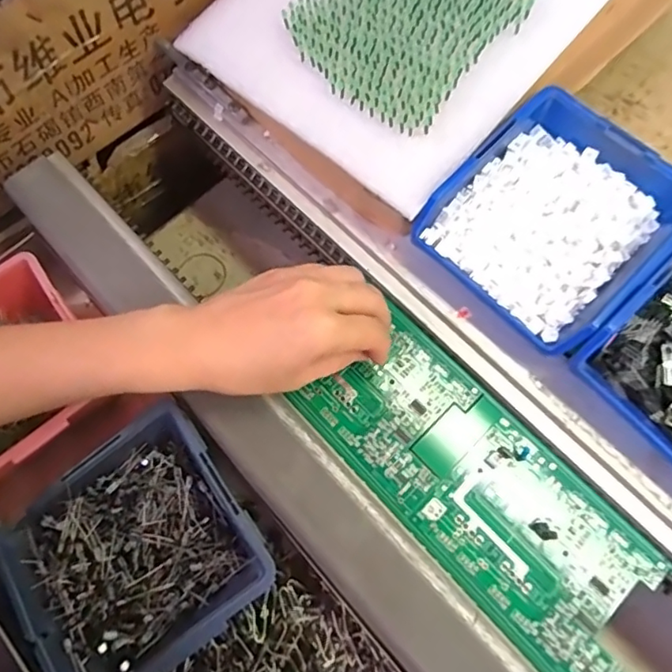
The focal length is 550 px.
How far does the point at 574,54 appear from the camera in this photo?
37.0 centimetres

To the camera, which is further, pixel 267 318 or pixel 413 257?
pixel 413 257

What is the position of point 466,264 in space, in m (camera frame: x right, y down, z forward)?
(0.079, -0.045, 0.350)

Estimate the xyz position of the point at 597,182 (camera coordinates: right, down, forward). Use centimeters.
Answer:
(16.3, -9.8, 36.0)

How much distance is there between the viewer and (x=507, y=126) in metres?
0.347

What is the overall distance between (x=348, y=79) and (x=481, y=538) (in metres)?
0.295

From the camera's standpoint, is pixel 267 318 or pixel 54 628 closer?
pixel 267 318

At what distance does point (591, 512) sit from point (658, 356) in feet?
0.331

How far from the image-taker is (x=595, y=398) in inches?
13.94

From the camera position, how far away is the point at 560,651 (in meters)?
0.326

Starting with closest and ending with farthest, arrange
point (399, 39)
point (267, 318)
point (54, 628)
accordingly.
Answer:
point (267, 318) → point (54, 628) → point (399, 39)

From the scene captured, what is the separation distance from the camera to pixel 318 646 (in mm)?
337

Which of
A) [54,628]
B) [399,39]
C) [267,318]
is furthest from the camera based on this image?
[399,39]

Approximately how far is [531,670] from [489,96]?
32.9 cm

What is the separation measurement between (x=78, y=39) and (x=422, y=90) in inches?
9.53

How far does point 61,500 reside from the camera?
331 millimetres

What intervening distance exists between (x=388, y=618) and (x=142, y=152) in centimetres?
40.2

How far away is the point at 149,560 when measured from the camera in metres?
0.338

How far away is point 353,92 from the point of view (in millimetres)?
353

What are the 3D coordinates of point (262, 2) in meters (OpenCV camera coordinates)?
(-0.051, -0.233, 0.363)

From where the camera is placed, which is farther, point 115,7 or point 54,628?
point 115,7

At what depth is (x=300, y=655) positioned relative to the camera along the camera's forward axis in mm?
339

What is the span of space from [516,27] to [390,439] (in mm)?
279
